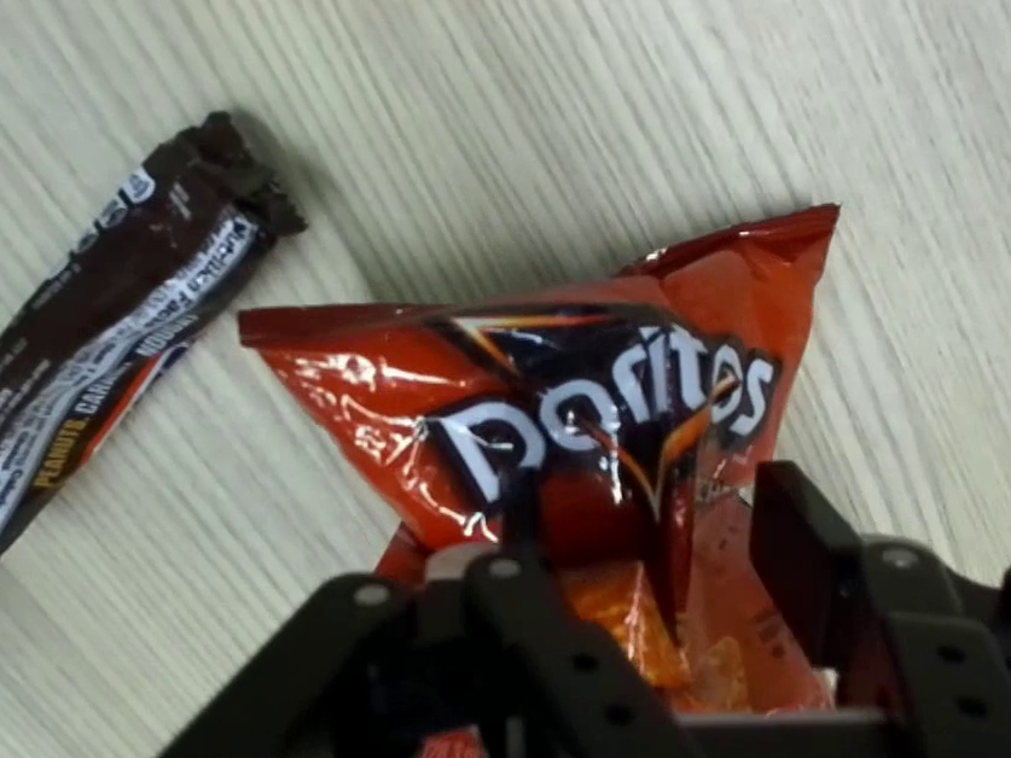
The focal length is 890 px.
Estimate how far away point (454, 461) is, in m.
0.158
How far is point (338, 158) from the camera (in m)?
0.210
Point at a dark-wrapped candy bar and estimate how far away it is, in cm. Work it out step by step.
Location: (97, 348)
Edge pixels: (35, 292), (142, 391)
Size in the image = √((142 − 35)² + (391 − 292)²) = 146 px
Physical size ≈ 3.2 cm
Depth = focal length × physical size ÷ size in the image = 890 × 3.2 ÷ 146 = 19.5 cm
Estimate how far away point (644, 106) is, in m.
0.205
